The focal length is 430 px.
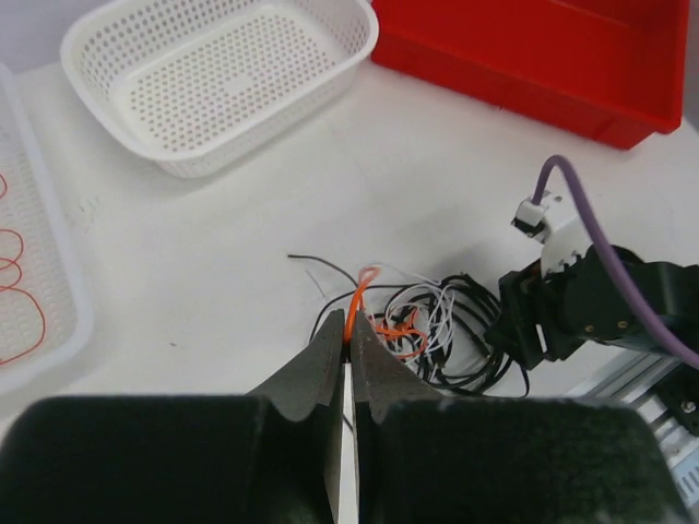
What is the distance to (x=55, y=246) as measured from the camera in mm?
486

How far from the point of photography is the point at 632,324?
0.271 metres

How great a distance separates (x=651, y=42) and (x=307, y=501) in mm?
859

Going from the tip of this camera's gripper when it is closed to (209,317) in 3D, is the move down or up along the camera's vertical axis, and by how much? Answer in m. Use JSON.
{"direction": "down", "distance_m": 0.038}

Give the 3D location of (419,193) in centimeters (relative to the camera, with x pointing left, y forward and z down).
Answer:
(-9.0, 56.5, -9.9)

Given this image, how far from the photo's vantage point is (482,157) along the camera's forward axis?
59.4 cm

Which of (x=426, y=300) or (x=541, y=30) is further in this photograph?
(x=541, y=30)

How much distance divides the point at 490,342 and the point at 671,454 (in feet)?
0.838

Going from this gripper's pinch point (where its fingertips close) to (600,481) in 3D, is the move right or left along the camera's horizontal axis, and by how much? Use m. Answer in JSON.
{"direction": "right", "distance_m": 0.019}

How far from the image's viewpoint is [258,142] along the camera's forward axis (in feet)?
1.772

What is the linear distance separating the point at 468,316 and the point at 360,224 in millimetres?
173

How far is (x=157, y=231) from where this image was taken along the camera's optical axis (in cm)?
51.1

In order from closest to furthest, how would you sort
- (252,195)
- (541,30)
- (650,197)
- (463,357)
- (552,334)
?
(552,334) → (463,357) → (252,195) → (650,197) → (541,30)

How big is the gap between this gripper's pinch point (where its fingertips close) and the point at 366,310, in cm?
36.0

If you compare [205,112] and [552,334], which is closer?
[552,334]

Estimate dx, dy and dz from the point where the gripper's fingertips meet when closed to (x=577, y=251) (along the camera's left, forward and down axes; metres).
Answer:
(-0.192, 0.210, -0.032)

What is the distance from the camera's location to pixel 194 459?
0.031 metres

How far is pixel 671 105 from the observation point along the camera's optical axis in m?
0.570

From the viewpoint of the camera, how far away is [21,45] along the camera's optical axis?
1.751 feet

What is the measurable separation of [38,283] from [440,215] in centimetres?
48.0

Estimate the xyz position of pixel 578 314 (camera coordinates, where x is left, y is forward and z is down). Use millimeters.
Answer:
(-162, 306, 33)

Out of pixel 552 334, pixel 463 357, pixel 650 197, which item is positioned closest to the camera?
pixel 552 334

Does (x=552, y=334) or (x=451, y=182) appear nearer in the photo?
(x=552, y=334)

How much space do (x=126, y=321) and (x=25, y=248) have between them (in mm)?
146

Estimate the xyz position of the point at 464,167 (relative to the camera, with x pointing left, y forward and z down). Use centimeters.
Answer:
(-15.4, 58.6, -13.9)

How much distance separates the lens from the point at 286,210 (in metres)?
0.538

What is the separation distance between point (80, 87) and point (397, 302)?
1.411 feet
